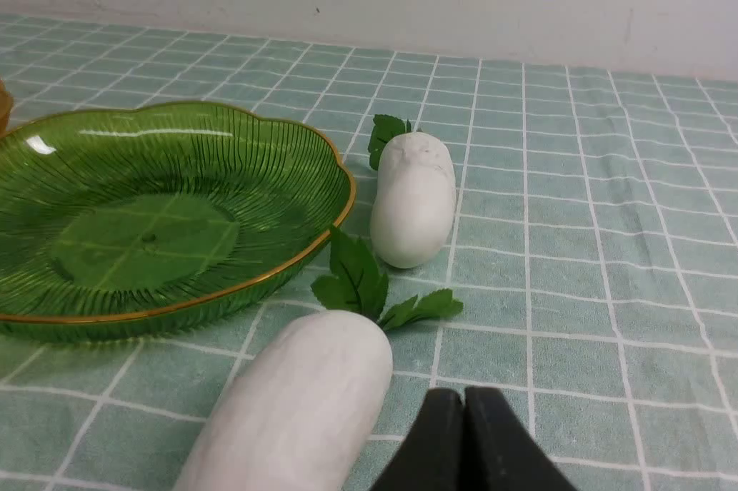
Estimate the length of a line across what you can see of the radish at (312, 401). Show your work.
Actual span ≈ 5.4 cm
Edges: (252, 362), (367, 437)
Span in the image = √((367 - 252)² + (437 - 362)²) = 137 px
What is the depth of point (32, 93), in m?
0.58
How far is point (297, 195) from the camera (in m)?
0.44
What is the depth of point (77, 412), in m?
0.29
